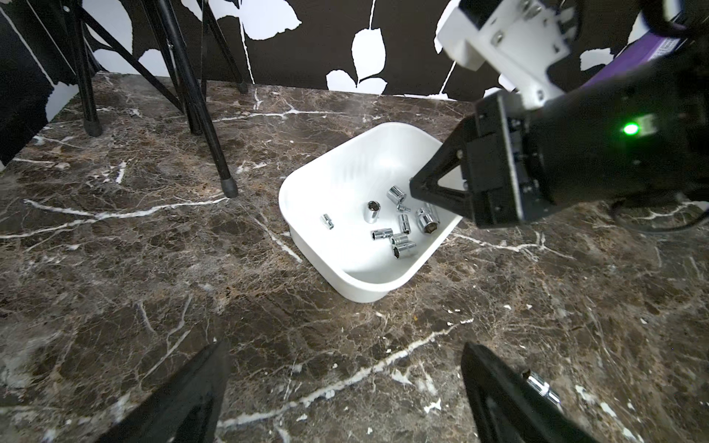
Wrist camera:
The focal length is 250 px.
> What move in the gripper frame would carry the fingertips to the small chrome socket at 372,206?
Using the gripper's own axes, the move from the fingertips to the small chrome socket at 372,206 is 1.3 inches to the right, 2.1 inches down and 9.3 inches forward.
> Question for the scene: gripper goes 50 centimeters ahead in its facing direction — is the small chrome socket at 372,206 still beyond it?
no
